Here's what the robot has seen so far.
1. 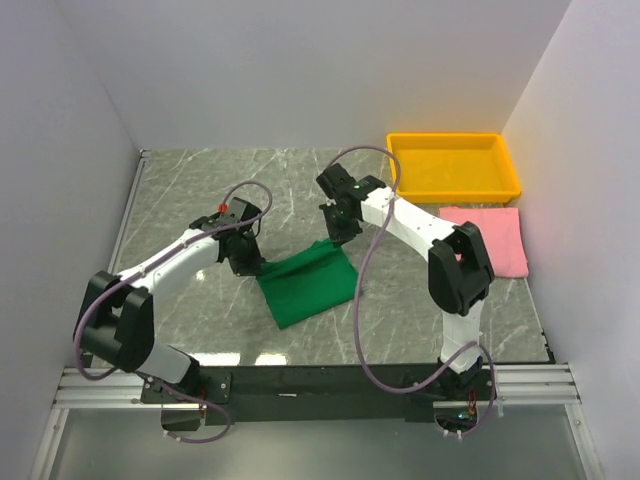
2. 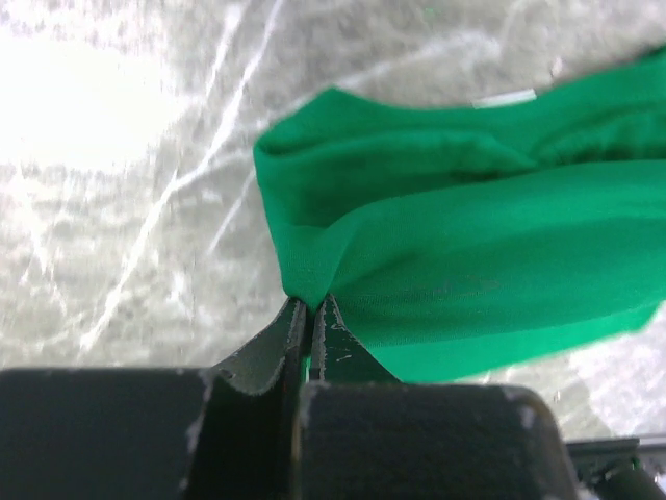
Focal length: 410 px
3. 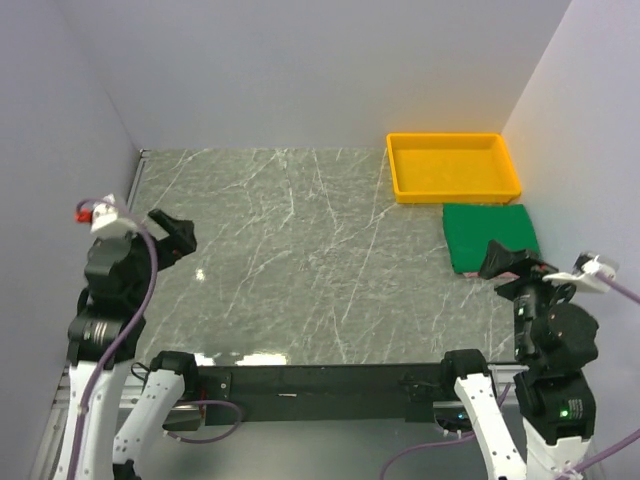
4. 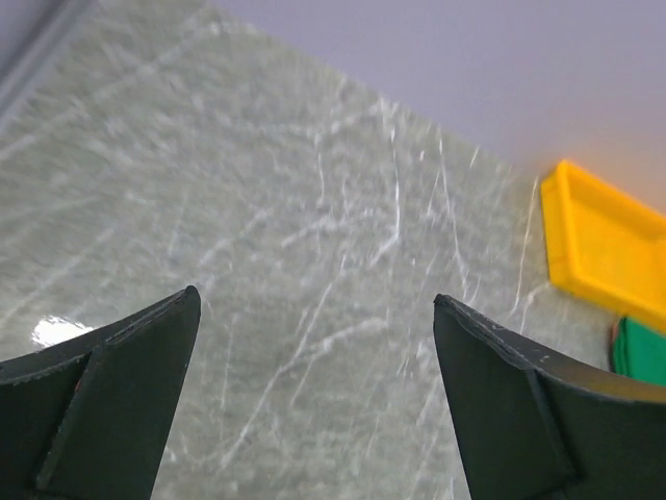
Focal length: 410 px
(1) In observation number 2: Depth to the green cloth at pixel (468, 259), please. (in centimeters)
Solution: 20.4 cm
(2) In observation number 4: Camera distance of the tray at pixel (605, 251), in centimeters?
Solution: 81.1 cm
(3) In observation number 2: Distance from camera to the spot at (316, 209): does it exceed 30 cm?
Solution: no
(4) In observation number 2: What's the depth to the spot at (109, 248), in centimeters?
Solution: 18.6 cm
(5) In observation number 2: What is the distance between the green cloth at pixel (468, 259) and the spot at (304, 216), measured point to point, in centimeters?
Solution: 8.5 cm
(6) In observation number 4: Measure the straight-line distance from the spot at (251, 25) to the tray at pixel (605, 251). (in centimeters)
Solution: 78.0 cm
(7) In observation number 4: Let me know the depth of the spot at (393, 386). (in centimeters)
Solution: 49.5 cm
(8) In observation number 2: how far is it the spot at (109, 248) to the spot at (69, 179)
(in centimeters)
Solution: 3.5 cm
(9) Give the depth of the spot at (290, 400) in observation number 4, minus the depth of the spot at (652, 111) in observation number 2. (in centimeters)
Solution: 23.1 cm
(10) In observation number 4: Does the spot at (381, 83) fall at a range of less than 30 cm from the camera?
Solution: no
